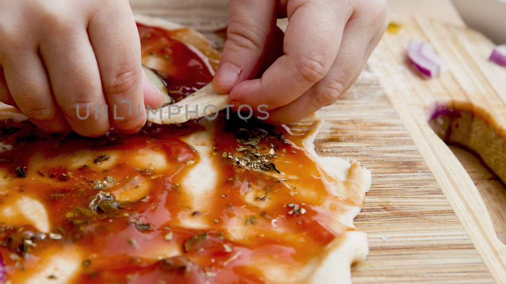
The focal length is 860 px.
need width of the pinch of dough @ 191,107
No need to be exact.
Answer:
1 centimeter
